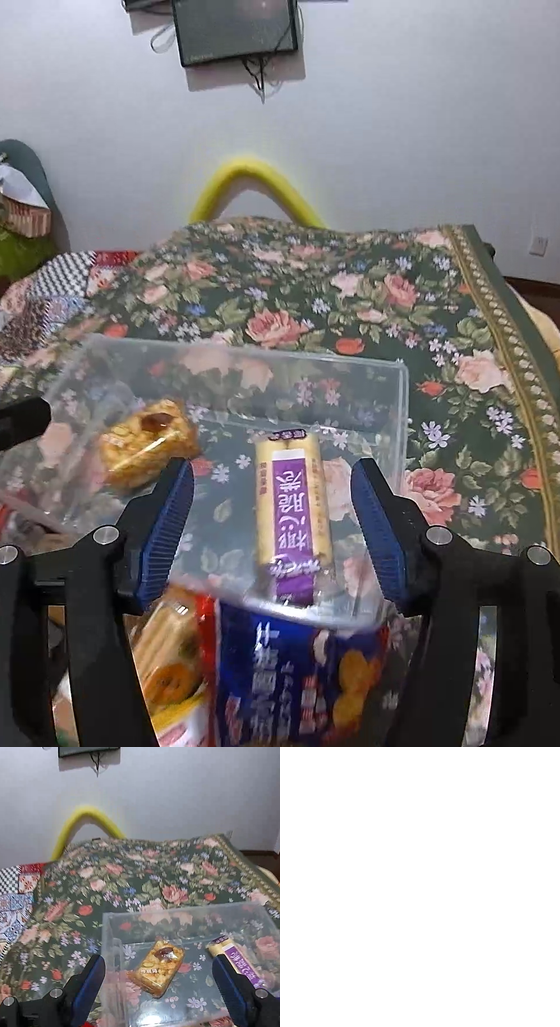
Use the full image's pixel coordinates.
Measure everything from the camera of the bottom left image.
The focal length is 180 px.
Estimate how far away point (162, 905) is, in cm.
34.1
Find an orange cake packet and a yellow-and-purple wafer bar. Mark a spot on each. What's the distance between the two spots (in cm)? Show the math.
Orange cake packet: pixel (158, 968), depth ≈ 23.2 cm
Yellow-and-purple wafer bar: pixel (240, 959), depth ≈ 25.1 cm
Offset in the image plane ≈ 12.6 cm
Depth offset = 25.1 - 23.2 = 1.9 cm
Distance = √(offset in the image plane² + depth offset²) = √(12.6² + 1.9²) = 12.7 cm
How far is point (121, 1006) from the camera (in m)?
0.212
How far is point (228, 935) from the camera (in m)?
0.316
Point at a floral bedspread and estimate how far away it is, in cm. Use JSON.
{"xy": [130, 879], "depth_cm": 38.3}
